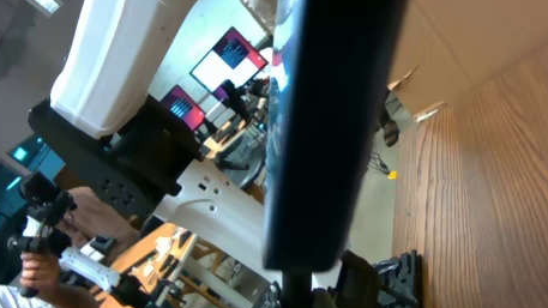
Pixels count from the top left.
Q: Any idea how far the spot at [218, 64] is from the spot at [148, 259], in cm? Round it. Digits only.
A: 165
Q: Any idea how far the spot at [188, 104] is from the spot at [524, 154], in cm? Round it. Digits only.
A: 289
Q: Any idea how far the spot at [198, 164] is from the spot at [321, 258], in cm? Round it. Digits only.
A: 32
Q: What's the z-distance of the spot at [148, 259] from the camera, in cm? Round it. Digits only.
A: 192
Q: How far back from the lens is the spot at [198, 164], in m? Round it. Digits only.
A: 0.38
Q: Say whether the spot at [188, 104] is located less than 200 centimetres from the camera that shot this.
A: no
